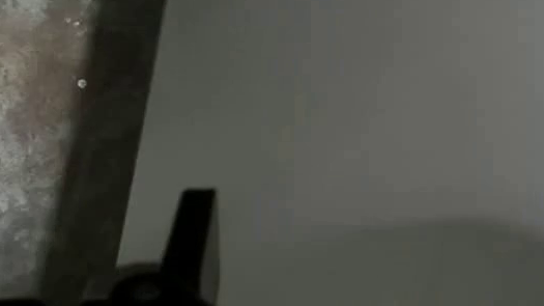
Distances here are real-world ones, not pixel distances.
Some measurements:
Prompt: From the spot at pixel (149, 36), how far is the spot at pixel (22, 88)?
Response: 17.0 cm

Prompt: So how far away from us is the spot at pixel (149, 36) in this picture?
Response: 96.8 cm

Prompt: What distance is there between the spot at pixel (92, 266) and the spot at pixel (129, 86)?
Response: 22.5 cm

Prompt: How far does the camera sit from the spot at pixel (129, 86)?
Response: 95.6 cm

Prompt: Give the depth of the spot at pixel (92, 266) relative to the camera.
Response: 93.7 cm

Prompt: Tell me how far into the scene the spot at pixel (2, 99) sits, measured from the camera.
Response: 89.2 cm

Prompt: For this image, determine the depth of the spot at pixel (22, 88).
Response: 90.1 cm

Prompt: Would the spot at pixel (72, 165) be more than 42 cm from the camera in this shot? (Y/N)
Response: Y

